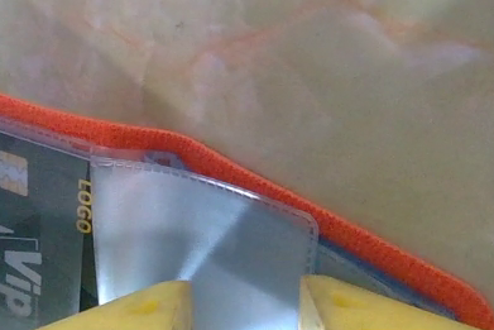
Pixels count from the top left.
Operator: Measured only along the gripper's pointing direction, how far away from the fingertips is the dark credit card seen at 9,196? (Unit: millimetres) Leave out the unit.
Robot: 35
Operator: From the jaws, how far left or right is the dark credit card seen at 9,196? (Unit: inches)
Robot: left by 2.4
